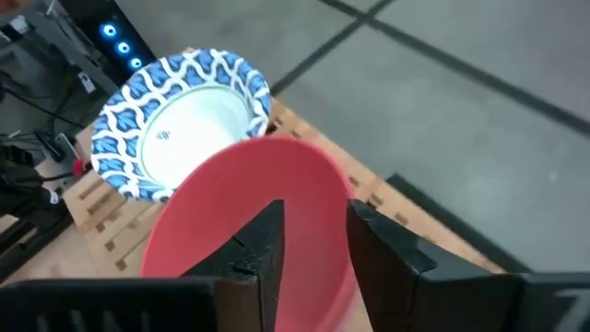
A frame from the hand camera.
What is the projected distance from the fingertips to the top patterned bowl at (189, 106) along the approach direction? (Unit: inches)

9.7

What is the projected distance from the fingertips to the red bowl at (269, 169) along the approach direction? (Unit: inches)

4.2

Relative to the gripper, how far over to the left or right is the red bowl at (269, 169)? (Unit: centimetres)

left: 2.9

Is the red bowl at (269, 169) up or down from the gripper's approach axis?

down

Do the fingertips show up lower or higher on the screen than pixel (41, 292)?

higher

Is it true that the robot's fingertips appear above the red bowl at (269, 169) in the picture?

no

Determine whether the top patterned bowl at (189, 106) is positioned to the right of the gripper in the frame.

no

